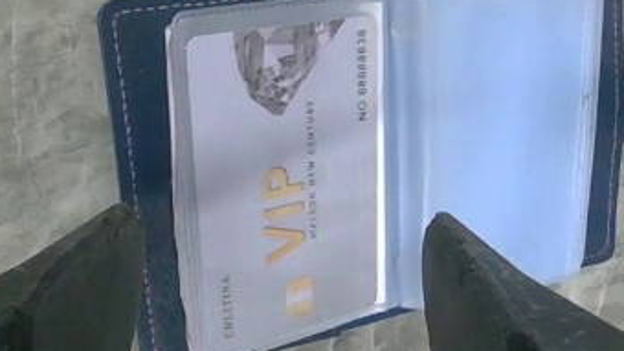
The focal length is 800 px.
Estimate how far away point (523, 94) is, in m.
0.229
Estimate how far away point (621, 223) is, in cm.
27.4
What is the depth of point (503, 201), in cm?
23.5
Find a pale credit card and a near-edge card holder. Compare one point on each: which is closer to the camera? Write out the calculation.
Pale credit card: at (279, 190), depth ≈ 20.7 cm
Near-edge card holder: at (512, 105), depth ≈ 22.9 cm
Compare the depths: 20.7 < 22.9
Answer: pale credit card
